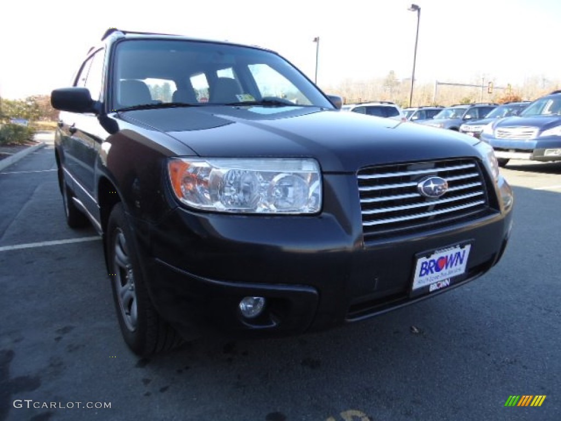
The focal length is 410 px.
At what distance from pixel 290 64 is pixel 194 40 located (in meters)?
0.86

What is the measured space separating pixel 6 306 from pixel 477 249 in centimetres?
293

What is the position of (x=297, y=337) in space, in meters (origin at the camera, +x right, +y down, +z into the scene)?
(0.10, 0.74, 2.38)

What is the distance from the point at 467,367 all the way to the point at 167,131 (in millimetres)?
1889

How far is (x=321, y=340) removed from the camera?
2.37 metres

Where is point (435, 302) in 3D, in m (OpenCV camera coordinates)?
(1.06, 0.63, 2.83)

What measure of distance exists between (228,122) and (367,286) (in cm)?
103

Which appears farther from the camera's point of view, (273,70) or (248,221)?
(273,70)

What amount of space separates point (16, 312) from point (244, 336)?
1883 mm

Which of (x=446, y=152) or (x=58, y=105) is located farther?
(x=58, y=105)

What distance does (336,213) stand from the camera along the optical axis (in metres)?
1.60

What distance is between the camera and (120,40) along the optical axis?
9.18ft

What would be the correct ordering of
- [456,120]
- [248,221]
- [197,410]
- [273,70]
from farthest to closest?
1. [456,120]
2. [273,70]
3. [197,410]
4. [248,221]

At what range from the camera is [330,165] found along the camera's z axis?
163cm

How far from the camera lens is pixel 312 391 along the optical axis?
1.94 m

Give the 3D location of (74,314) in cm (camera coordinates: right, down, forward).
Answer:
(-133, 67, 266)

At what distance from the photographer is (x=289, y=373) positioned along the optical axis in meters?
2.07

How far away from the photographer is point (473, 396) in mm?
1898

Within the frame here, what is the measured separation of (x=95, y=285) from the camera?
10.2ft

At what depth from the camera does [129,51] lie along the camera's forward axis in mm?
2742

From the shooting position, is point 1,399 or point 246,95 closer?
point 1,399

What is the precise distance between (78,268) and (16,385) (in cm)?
157

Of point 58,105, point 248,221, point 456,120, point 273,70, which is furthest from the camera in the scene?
point 456,120
